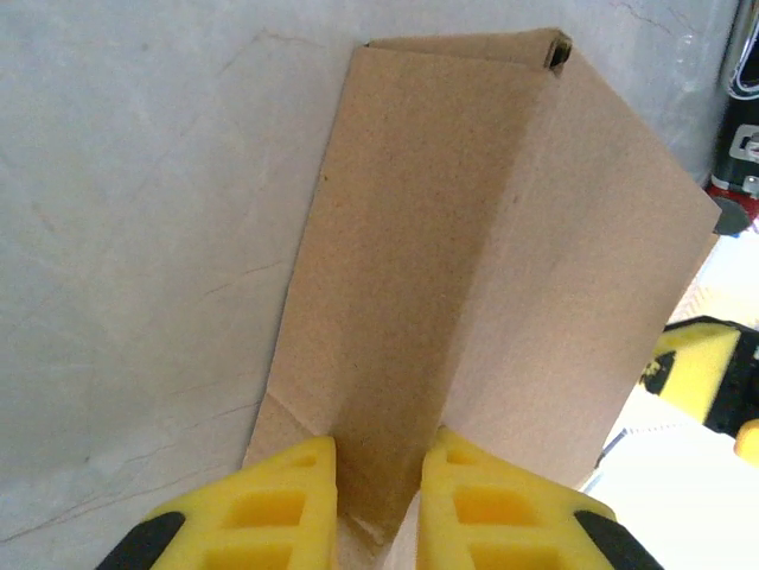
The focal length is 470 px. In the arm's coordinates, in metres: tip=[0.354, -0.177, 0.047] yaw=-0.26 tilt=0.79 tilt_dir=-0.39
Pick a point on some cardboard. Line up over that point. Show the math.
Cardboard: at (474, 238)
Going straight down, the gripper lands at: (285, 387)
Offset right in the picture ≈ 0.011 m
Offset up in the picture ≈ 0.048 m
Picture right, in the arm's axes = (cos(yaw), sin(yaw)) = (cos(-0.26), sin(-0.26)) = (0.966, -0.257)
Picture up, in the arm's axes = (-sin(yaw), cos(yaw)) = (0.257, 0.966)
Move = offset right × picture right + offset up × picture up = 0.011 × (0.966, -0.257) + 0.048 × (0.257, 0.966) = (0.023, 0.044) m
Goal = tip + move = (0.354, -0.177) + (0.023, 0.044) = (0.377, -0.133) m
Length of the move = √(0.023² + 0.044²) = 0.050 m
Already lined up (within 0.02 m)? 0.050 ≥ 0.02, so no
